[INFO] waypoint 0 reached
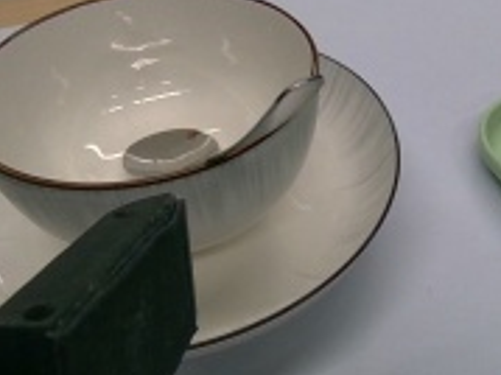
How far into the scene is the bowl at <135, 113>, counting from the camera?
about 0.252 m
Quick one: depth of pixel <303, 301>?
about 0.185 m
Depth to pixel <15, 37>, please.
about 0.233 m
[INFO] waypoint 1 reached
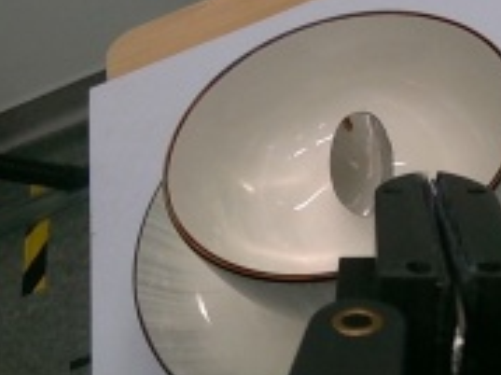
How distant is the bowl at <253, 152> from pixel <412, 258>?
about 0.145 m
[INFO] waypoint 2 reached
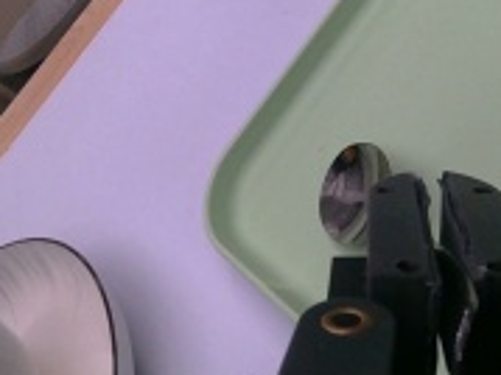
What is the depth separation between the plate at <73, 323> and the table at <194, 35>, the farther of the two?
about 0.067 m
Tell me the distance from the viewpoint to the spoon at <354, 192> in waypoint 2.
about 0.209 m
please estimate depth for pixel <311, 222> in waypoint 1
about 0.220 m
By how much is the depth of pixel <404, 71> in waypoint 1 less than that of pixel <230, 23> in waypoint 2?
0.115 m
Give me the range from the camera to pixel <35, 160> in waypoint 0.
about 0.226 m
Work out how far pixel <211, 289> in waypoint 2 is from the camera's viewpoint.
about 0.253 m
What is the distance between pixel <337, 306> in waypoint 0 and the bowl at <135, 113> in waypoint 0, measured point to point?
about 0.110 m
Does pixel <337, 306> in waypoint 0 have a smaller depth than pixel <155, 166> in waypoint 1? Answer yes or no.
yes
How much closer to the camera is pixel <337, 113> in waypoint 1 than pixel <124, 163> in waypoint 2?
0.105 m
